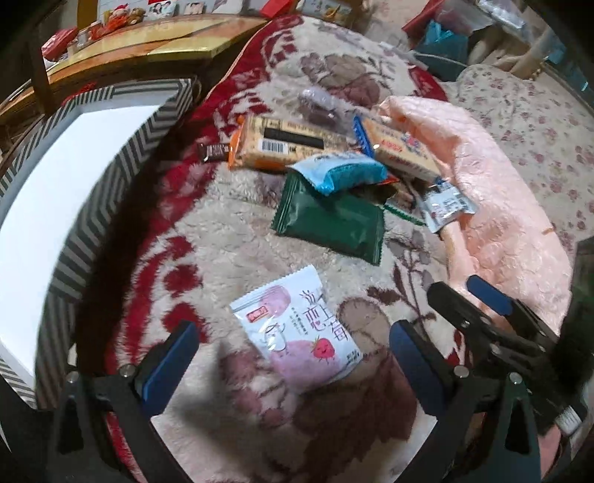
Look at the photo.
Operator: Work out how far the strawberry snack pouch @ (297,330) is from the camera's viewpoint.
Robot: Estimated at 0.130 m.
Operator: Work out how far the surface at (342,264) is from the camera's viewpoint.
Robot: Estimated at 0.181 m.
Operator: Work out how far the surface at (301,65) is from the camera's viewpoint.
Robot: Estimated at 0.322 m.
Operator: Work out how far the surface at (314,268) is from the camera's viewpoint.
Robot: Estimated at 0.160 m.
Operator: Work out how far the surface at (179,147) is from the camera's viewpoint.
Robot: Estimated at 0.201 m.
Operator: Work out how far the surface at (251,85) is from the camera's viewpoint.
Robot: Estimated at 0.281 m.
